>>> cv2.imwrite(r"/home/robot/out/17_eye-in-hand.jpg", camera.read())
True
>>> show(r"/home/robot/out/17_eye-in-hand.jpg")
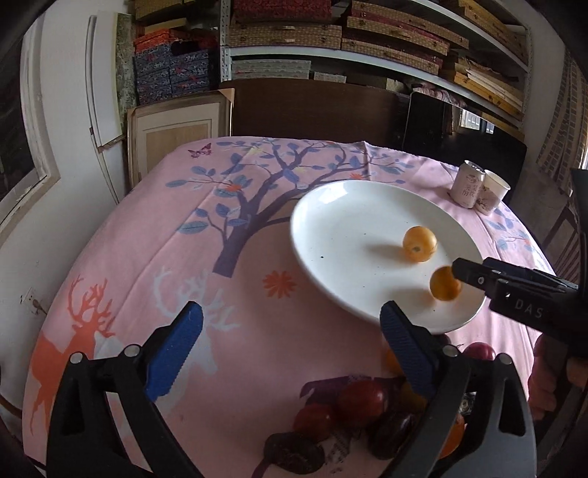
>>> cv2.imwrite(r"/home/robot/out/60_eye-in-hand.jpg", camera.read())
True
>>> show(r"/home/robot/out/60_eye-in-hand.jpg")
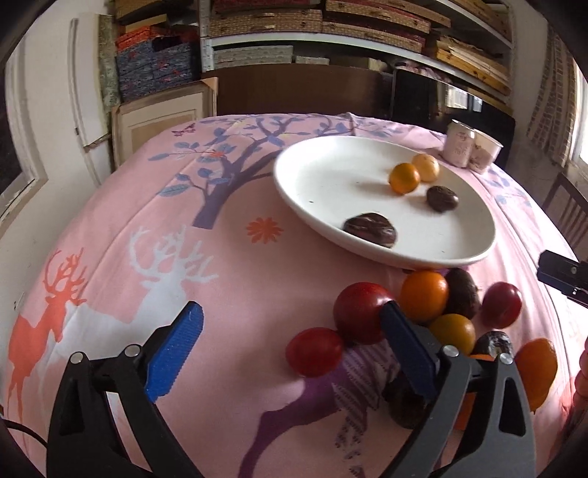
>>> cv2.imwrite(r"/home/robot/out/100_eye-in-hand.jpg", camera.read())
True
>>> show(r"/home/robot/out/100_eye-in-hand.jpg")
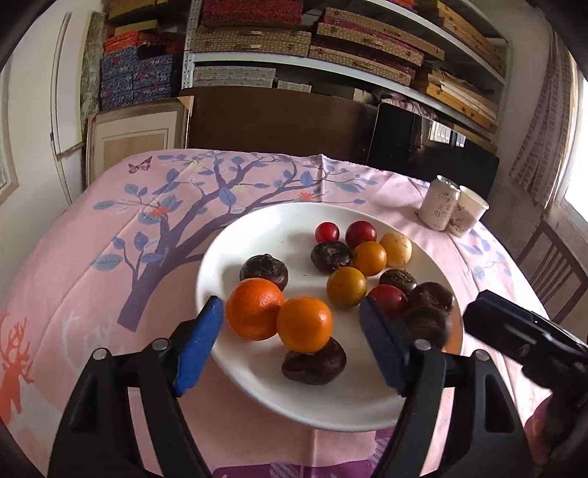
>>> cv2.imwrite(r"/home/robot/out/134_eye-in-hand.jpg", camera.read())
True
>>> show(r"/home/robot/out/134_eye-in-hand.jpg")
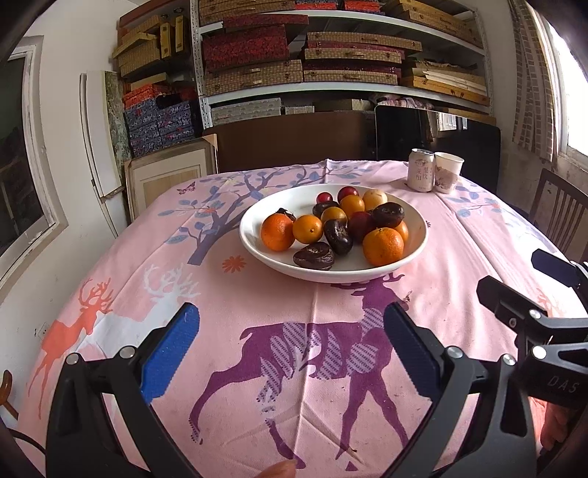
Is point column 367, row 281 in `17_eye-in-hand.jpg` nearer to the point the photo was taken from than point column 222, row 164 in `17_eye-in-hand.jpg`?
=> Yes.
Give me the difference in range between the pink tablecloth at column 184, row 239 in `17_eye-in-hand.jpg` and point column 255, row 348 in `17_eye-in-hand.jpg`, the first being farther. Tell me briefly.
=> 87 millimeters behind.
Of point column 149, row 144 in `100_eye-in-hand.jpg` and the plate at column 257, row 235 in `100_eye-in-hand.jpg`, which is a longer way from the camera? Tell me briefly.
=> Point column 149, row 144 in `100_eye-in-hand.jpg` is the more distant one.
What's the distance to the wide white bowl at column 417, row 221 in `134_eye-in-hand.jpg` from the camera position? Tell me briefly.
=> 281 millimeters.
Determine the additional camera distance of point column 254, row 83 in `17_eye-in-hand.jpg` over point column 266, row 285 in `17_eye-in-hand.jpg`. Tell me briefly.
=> I'd say 669 millimeters.
